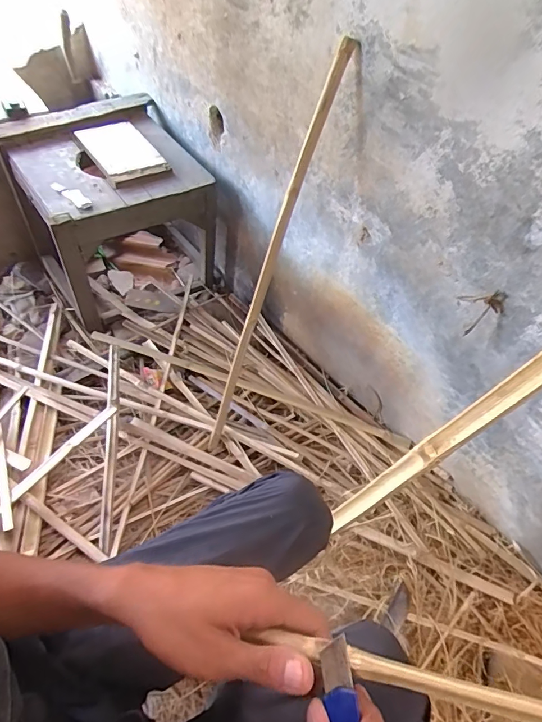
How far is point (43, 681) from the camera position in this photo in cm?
44.7

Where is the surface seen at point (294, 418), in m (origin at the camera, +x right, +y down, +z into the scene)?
(0.061, 0.152, 1.117)

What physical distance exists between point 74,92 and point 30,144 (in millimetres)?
345

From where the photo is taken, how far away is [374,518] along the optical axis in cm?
93.3

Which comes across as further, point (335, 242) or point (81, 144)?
point (81, 144)

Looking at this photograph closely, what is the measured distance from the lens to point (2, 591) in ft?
1.151

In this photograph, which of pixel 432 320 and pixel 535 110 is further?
pixel 432 320

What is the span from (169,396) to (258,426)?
0.791 feet

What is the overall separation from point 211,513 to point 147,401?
0.567 metres

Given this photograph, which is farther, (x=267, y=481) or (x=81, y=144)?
(x=81, y=144)

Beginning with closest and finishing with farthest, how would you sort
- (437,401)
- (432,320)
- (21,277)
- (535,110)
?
(535,110) < (432,320) < (437,401) < (21,277)

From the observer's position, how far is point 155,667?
46.8 centimetres

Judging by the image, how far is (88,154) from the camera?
1.039 metres

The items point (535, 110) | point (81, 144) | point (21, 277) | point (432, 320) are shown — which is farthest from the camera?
point (21, 277)

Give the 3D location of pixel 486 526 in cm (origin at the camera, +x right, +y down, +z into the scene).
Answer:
(48.1, 36.9, 94.3)

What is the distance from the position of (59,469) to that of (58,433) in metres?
0.095

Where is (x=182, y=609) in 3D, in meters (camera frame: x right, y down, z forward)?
(-0.060, 0.168, 0.286)

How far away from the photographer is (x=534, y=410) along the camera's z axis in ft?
2.393

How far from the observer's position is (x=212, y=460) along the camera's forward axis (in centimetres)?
101.4

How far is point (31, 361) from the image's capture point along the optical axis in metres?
1.092

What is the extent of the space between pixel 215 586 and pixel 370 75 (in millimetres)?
744

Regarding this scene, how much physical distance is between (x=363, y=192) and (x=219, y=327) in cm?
57.9

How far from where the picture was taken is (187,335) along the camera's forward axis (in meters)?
1.213
